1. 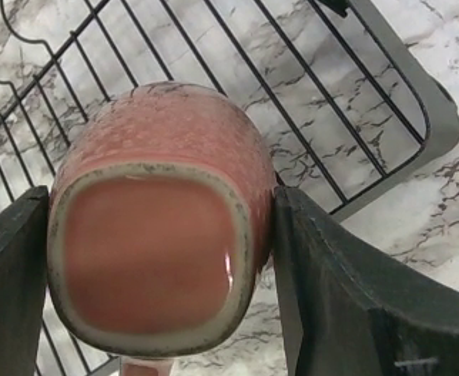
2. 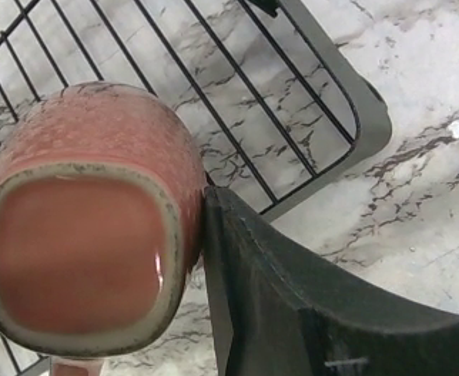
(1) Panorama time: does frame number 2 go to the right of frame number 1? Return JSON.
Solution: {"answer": "yes"}
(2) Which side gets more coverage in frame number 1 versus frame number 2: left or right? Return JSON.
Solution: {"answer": "left"}
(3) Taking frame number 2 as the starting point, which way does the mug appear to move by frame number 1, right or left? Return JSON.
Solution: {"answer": "right"}
